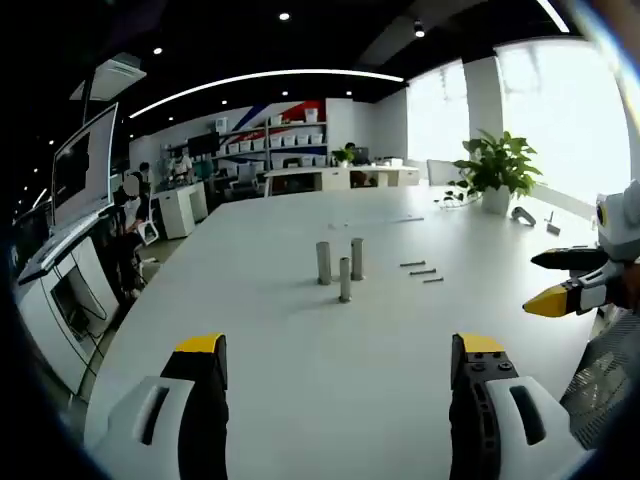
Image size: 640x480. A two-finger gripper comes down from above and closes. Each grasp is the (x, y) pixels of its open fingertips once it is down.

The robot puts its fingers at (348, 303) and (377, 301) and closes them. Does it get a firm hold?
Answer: No

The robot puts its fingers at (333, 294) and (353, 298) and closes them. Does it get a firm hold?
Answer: No

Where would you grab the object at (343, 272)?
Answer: [[332, 279], [357, 279]]

